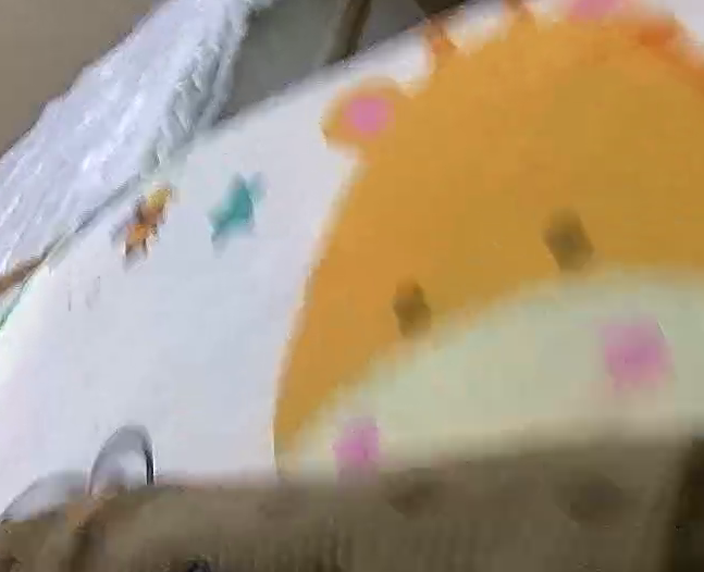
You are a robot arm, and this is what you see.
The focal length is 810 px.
What's the camera depth reading for pixel (0, 138)? Measure in mm. -> 1743
is pixel (229, 75) behind pixel (35, 340) depth-wise
Return a boolean. -> True
Could you tell me how far apart pixel (35, 340) and pixel (229, 75) really are? Measure in mm. -> 460
How far is pixel (337, 417) from pixel (337, 319)? Measure in mm. -> 44
Along the viewing direction, how far away is pixel (415, 312)? Measure in mm. -> 245
Depth estimate for pixel (337, 319), please. Measure in mm. -> 273
Which of these two is further from the camera: pixel (538, 344), pixel (337, 417)? -> pixel (337, 417)
